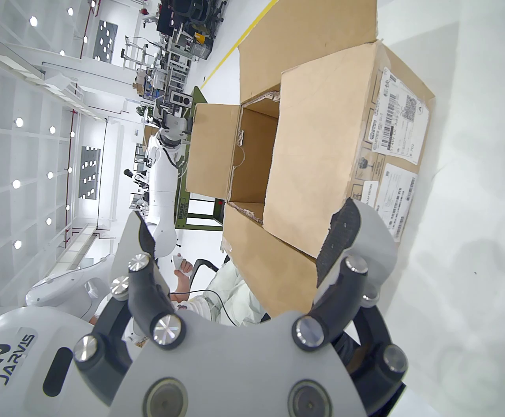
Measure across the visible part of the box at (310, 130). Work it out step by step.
Physical size: about 43.4 cm
Opposite edges: (223, 243), (379, 42)
Apparent size = sqrt((379 - 223)^2 + (243 - 42)^2) = 254 px
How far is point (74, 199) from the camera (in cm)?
599.5
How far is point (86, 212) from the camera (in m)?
6.180
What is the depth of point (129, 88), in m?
5.251
